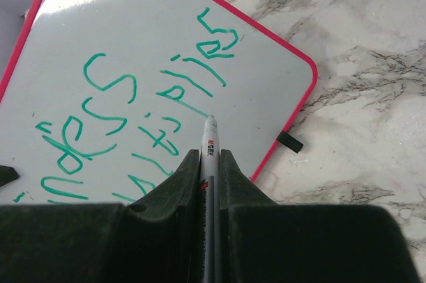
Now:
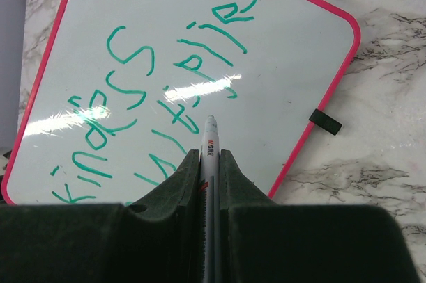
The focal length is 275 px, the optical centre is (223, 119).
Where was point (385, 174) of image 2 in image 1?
[373, 194]
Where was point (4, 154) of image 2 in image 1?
out of view
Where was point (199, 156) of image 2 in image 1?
on the gripper
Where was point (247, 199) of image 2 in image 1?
on the gripper
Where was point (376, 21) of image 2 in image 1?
[356, 57]
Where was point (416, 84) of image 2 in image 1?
[394, 112]
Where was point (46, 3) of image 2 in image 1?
hidden
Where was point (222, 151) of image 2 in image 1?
on the gripper
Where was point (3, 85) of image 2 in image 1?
out of view
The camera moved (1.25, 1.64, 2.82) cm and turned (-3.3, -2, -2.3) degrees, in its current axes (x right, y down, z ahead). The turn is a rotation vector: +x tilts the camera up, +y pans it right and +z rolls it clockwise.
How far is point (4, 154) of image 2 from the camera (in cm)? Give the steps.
Same point in image 1: out of view, so can't triangulate
Estimated depth ≈ 48.1 cm
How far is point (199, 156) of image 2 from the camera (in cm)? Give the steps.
Same point in image 1: it moves with the camera, so can't triangulate
Estimated depth ≈ 13.2 cm
